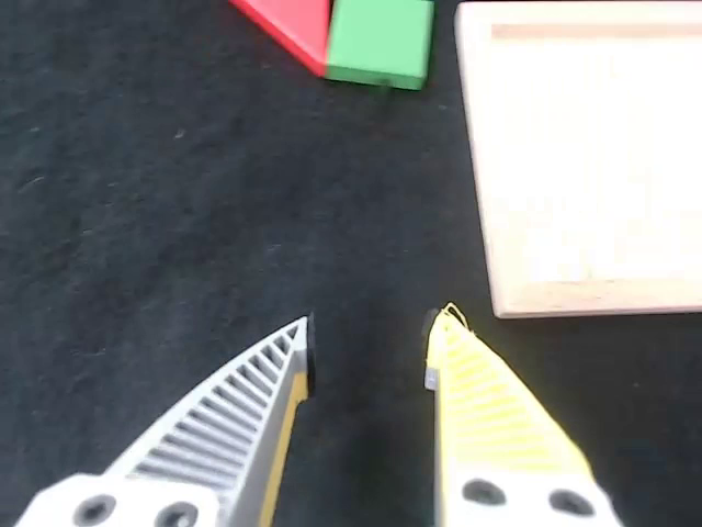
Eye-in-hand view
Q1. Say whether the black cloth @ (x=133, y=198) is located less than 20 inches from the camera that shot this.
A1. Yes.

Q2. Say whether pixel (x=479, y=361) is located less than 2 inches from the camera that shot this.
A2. No.

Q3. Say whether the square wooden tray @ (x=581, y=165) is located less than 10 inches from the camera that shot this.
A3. Yes.

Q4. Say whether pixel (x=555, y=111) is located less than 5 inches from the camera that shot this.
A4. No.

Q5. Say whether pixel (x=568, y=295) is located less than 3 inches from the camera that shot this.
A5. No.

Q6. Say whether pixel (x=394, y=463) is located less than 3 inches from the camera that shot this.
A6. No.

